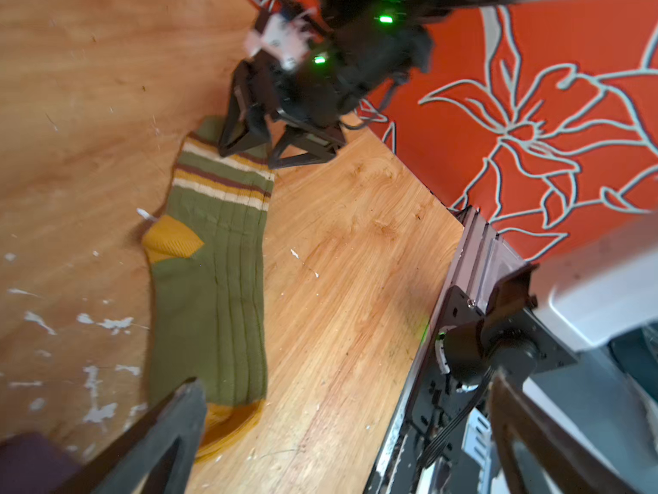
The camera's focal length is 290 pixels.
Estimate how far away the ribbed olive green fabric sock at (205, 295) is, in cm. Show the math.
Actual size ≈ 32.3 cm
Edge pixels: (200, 459), (211, 117)
Size in the image = sqrt((211 - 200)^2 + (459 - 117)^2) = 342 px
Distance = focal length * actual size / size in the image = 290 * 32.3 / 342 = 27.4 cm
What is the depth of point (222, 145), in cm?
28.6
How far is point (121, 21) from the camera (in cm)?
36.5
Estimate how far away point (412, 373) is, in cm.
33.0
